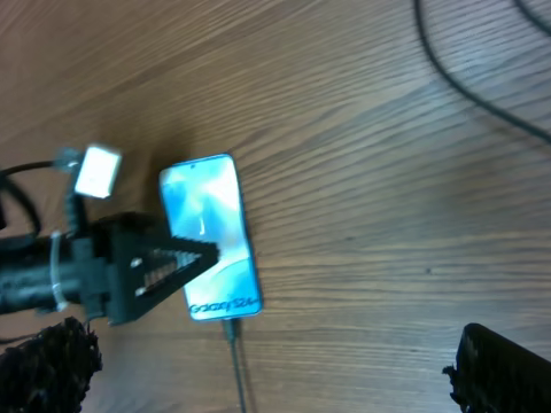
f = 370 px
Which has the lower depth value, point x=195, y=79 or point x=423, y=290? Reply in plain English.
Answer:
Point x=423, y=290, by the look of it.
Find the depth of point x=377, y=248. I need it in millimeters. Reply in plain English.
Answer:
310 mm from the camera.
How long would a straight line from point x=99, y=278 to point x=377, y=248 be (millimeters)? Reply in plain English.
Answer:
That's roughly 215 mm.
